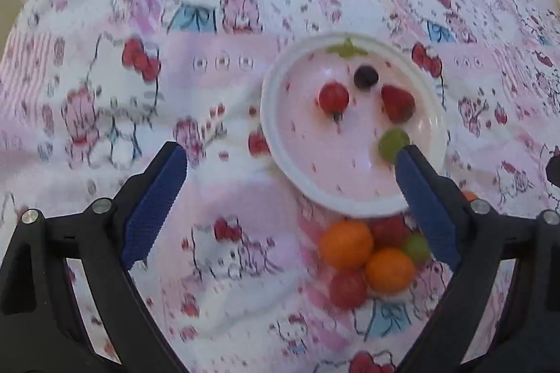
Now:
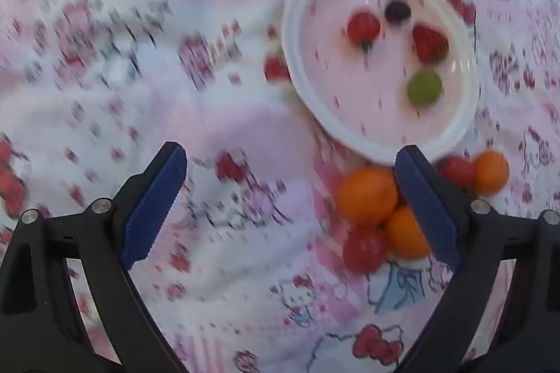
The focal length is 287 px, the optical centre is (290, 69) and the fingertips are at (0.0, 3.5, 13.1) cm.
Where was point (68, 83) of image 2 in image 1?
[78, 162]
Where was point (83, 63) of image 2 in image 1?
[90, 144]
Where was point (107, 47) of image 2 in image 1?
[111, 131]
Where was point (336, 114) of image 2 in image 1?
[314, 179]
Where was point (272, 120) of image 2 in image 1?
[258, 189]
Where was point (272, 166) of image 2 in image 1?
[262, 226]
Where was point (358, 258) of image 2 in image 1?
[344, 296]
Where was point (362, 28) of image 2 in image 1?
[332, 100]
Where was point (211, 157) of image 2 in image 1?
[210, 223]
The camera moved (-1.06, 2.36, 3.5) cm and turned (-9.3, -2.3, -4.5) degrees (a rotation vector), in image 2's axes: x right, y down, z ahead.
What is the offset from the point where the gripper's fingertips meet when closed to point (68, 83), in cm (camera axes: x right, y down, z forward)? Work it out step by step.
Match in image 1: (78, 162)
Lens distortion: too large to triangulate
Estimated depth ≈ 16.9 cm
Right of the camera ≈ -16.8 cm
Down from the camera ≈ 1.1 cm
Offset = (right, down, depth) − fingertips = (-16.8, 1.1, 16.9) − (0.0, 3.5, 13.1) = (-16.8, -2.4, 3.8) cm
Between the fingers? no
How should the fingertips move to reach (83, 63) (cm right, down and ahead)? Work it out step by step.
Match in image 1: (90, 144)
Lens distortion: too large to triangulate
Estimated depth ≈ 18.4 cm
Right of the camera ≈ -16.4 cm
Down from the camera ≈ -0.4 cm
Offset = (right, down, depth) − fingertips = (-16.4, -0.4, 18.4) − (0.0, 3.5, 13.1) = (-16.4, -3.9, 5.3) cm
Between the fingers? no
